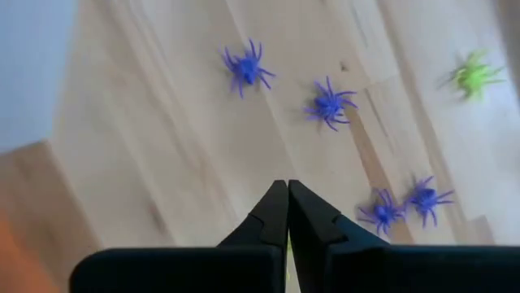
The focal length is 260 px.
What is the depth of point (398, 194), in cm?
18.0
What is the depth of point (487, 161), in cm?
18.2
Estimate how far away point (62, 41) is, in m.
0.152
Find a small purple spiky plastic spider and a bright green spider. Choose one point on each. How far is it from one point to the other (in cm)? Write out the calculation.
Small purple spiky plastic spider: pixel (385, 215), depth: about 18.0 cm
Bright green spider: pixel (475, 74), depth: about 17.5 cm
Offset across the image: about 11.2 cm
Depth offset = 18.0 - 17.5 = 0.5 cm
Straight-line distance = sqrt(offset across the image^2 + depth offset^2) = sqrt(11.2^2 + 0.5^2) = 11.2 cm
